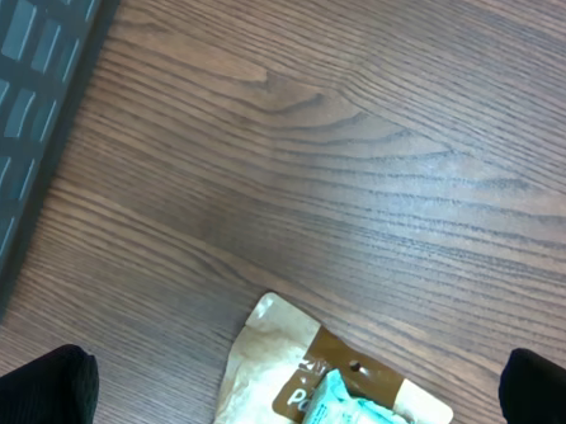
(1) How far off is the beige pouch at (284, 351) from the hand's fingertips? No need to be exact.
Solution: Approximately 7 in.
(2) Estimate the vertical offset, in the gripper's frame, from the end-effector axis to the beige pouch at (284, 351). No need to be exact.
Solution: Down by 5 in.
